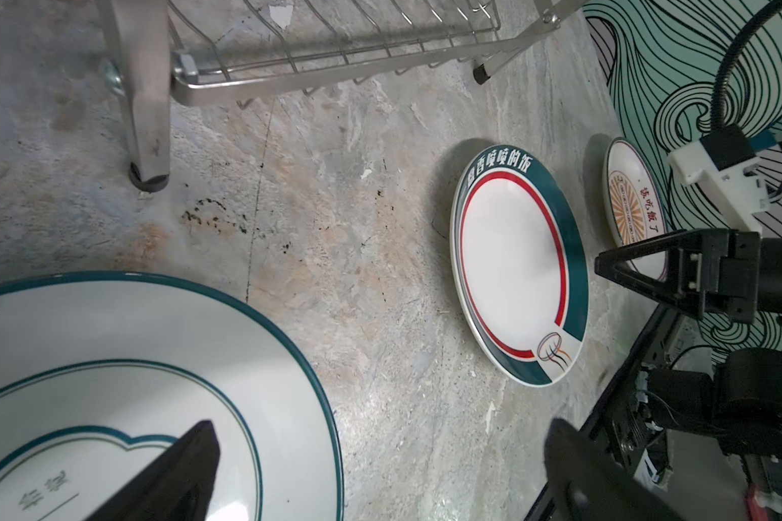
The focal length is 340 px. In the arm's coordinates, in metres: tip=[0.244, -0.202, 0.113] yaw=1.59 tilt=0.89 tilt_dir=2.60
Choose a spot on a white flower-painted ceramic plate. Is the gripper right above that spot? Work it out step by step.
White flower-painted ceramic plate: at (514, 234)
Spot straight below the gripper: (273, 390)
Error right in the picture ≈ 0.229 m
Error up in the picture ≈ 0.114 m
Picture right, in the arm's axes = (cos(yaw), sin(yaw)) = (cos(1.59), sin(1.59)) = (-0.019, 1.000)
Picture up, in the arm's axes = (-sin(yaw), cos(yaw)) = (-1.000, -0.019)
Move = error right × picture right + error up × picture up = 0.229 × (-0.019, 1.000) + 0.114 × (-1.000, -0.019) = (-0.118, 0.227) m
Goal = tip + move = (0.244, -0.202) + (-0.118, 0.227) = (0.126, 0.025) m
Distance to move = √((-0.118)² + 0.227²) = 0.256 m
Lined up (within 0.02 m)? 0.256 ≥ 0.02, so no
